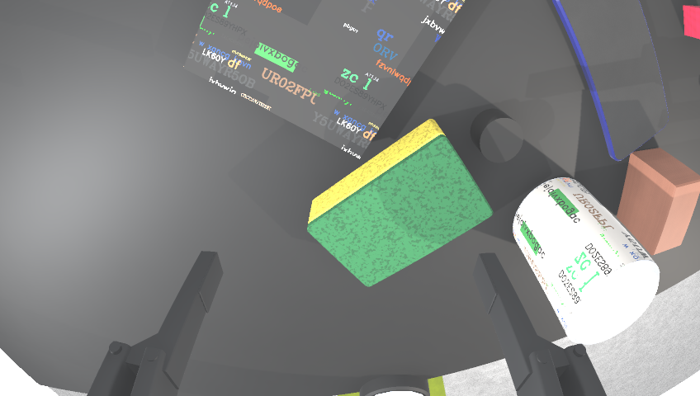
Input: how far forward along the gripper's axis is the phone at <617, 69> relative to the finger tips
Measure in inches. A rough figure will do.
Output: 4 inches.
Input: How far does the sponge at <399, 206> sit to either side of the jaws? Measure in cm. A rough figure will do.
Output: Right by 3 centimetres.
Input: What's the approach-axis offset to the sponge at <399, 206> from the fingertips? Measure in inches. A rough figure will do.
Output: 3 inches.
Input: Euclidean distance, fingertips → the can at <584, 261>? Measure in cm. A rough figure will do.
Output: 14 centimetres.
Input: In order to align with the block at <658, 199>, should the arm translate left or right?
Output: Right.
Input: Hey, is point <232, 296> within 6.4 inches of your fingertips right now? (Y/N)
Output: N.
